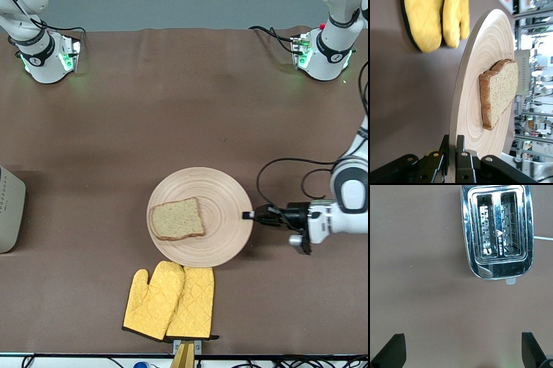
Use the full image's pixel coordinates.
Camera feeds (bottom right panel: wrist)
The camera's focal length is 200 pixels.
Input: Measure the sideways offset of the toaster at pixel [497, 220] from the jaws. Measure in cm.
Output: Right by 5.8 cm
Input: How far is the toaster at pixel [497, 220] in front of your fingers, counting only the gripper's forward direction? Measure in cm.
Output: 28.5 cm
